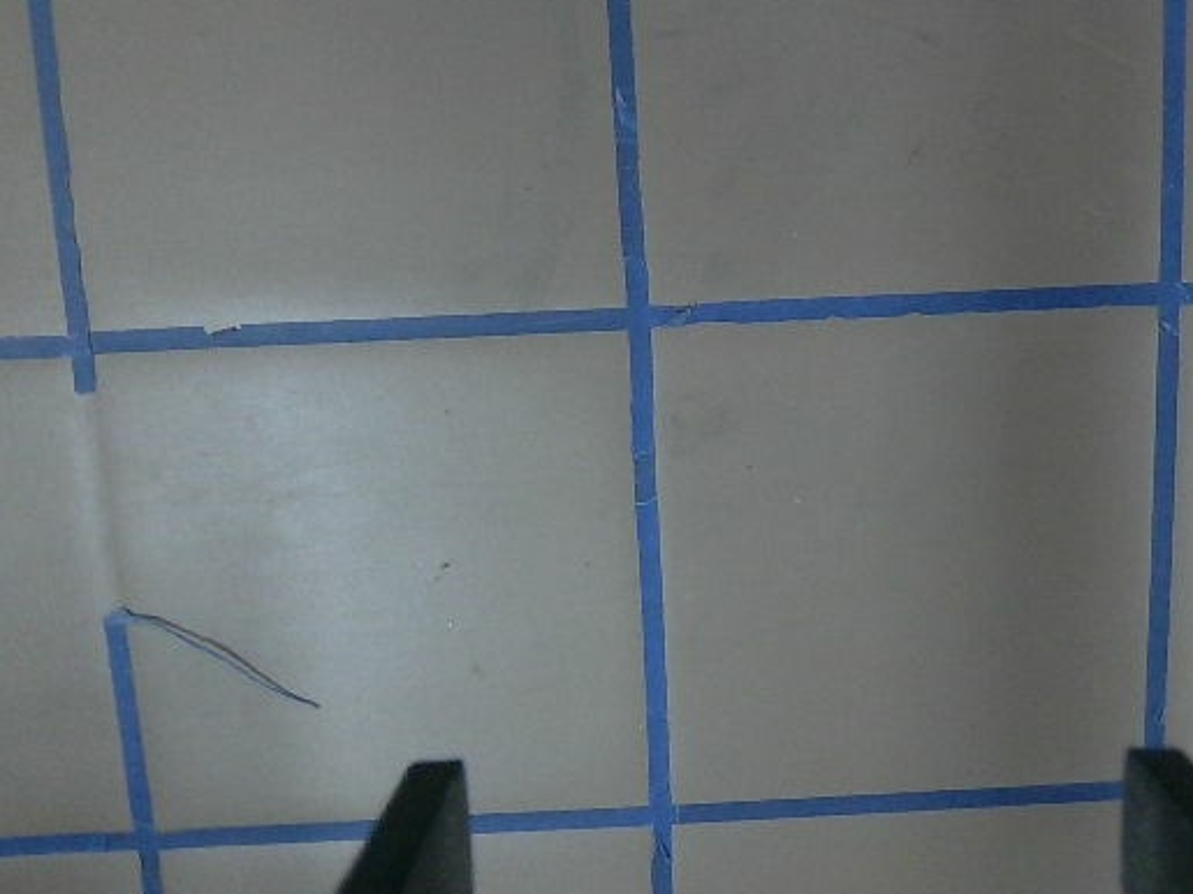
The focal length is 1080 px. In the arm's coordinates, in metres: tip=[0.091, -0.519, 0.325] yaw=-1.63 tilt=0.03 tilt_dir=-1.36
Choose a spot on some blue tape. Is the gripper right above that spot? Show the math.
Blue tape: pixel (59, 193)
Where the gripper would land: (718, 453)
Error right in the picture ≈ -0.281 m
Error up in the picture ≈ 0.124 m
Picture right, in the arm's axes = (cos(yaw), sin(yaw)) = (cos(-1.63), sin(-1.63)) = (-0.059, -0.998)
Picture up, in the arm's axes = (-sin(yaw), cos(yaw)) = (0.998, -0.059)
Move = error right × picture right + error up × picture up = -0.281 × (-0.059, -0.998) + 0.124 × (0.998, -0.059) = (0.140, 0.273) m
Goal = tip + move = (0.091, -0.519) + (0.140, 0.273) = (0.231, -0.246) m
Distance to move = √(0.140² + 0.273²) = 0.307 m
Lined up (within 0.02 m)? 0.307 ≥ 0.02, so no
